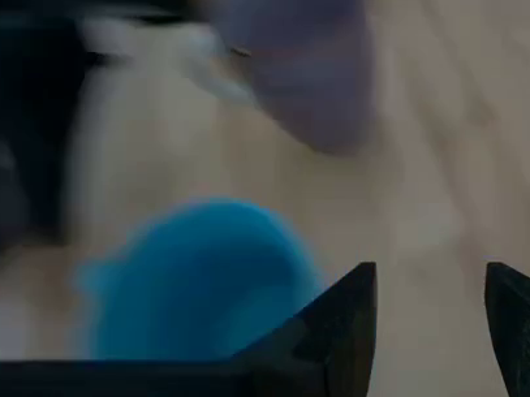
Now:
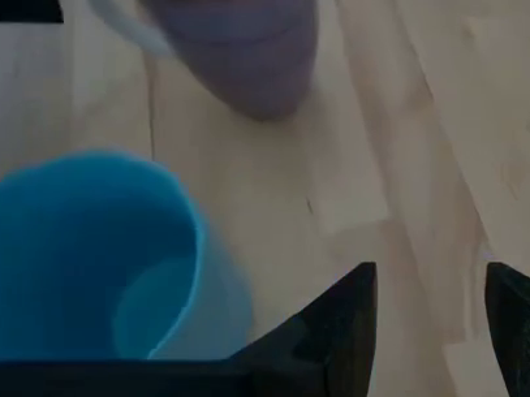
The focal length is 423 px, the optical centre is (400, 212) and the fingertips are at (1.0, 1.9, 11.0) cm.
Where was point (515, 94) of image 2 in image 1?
out of view
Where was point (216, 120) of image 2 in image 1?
[293, 157]
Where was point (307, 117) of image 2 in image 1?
[374, 145]
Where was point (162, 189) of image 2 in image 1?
[266, 227]
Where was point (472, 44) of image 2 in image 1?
[523, 55]
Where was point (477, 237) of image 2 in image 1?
out of view
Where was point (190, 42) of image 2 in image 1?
[270, 91]
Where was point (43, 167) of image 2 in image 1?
[176, 216]
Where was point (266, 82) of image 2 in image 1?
[338, 119]
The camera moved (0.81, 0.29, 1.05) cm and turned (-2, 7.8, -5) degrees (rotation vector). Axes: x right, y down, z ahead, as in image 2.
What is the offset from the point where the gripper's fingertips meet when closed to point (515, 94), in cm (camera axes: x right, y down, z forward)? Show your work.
Same point in image 1: out of view, so can't triangulate
Estimated depth ≈ 30.0 cm
Right of the camera = (x - centre x) · depth / focal length = (515 - 400) · 30.0 / 423 = 8.2 cm
Down from the camera = (y - centre y) · depth / focal length = (94 - 212) · 30.0 / 423 = -8.4 cm
Offset = (right, down, depth) - fingertips = (8.2, -8.4, 30.0) - (1.0, 1.9, 11.0) = (7.2, -10.3, 19.0) cm
If I closed now, would that point be between the fingertips? no
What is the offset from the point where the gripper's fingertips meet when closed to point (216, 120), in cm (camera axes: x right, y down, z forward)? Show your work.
Same point in image 1: (293, 157)
Lens distortion: small
Corrected for the turn = (293, 157) rotated by (2, -7.8, 5) degrees = (235, 127)
Parallax in x = 235 - 216 = 19 px
Pixels from centre = 235 - 400 = -165 px
Depth = (focal length · move right - pixels from centre · move ahead) / parallax = (423 · 0.81 - (-165) · 1.05) / 19 = (342.63 - (-173.25)) / 19 = 515.88 / 19 = 27.2 cm
Right of the camera = (x - centre x) · depth / focal length = (216 - 400) · 27.2 / 423 = -11.8 cm
Down from the camera = (y - centre y) · depth / focal length = (120 - 212) · 27.2 / 423 = -5.9 cm
Offset = (right, down, depth) - fingertips = (-11.8, -5.9, 27.2) - (1.0, 1.9, 11.0) = (-12.8, -7.8, 16.2) cm
If I closed now, would that point be between the fingertips? no
